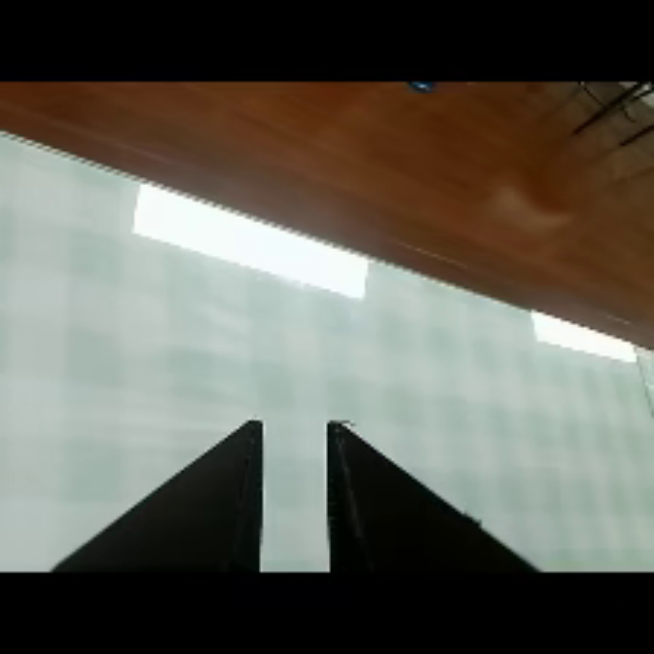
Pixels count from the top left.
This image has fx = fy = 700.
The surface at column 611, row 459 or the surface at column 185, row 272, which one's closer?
The surface at column 185, row 272.
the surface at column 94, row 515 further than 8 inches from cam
Yes.
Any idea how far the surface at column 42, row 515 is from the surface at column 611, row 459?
28.2 inches.
